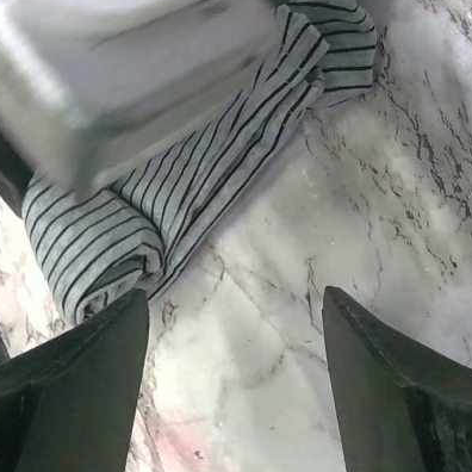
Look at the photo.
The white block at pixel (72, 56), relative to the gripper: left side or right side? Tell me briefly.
The white block at pixel (72, 56)? left.

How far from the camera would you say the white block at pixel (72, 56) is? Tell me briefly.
Estimated at 6.0 centimetres.

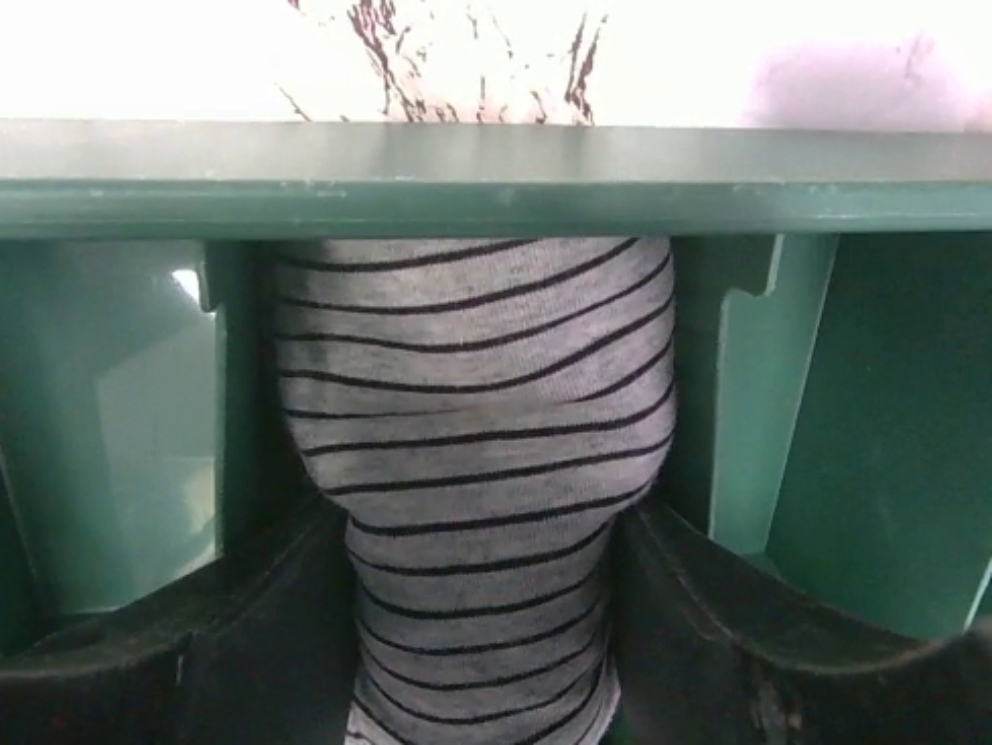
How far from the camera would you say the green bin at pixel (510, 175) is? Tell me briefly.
Estimated at 8.0 centimetres.

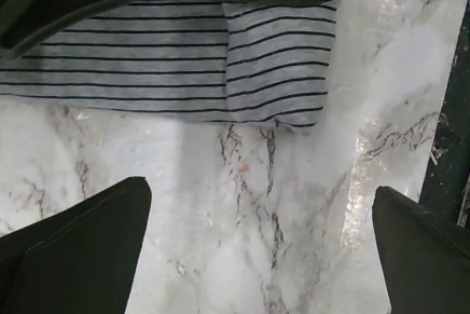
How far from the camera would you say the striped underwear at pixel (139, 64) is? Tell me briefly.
Estimated at 19.8 centimetres.

